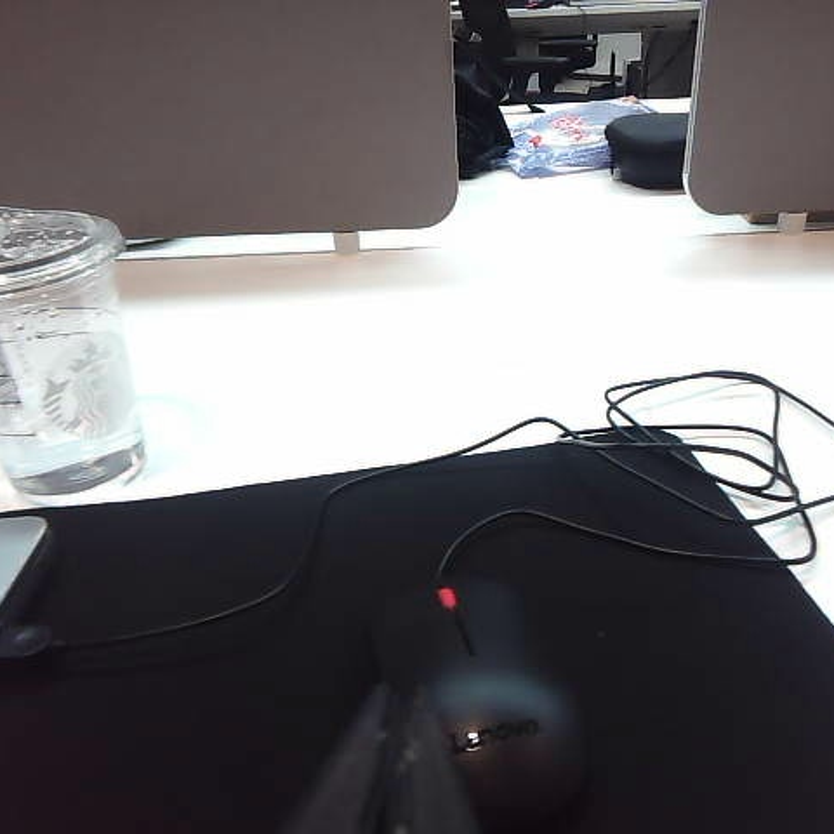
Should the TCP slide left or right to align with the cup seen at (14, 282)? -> It's left for the cup seen at (14, 282).
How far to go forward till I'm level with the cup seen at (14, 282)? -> 23.9 cm ahead.
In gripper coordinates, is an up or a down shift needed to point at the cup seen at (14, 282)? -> To aim directly at the cup seen at (14, 282), the end effector must shift, in its own frame, down.
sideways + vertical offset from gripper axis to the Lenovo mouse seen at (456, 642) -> Move the gripper 0.1 cm left and 12.0 cm down.
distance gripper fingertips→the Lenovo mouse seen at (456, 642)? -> Estimated at 17.1 cm.
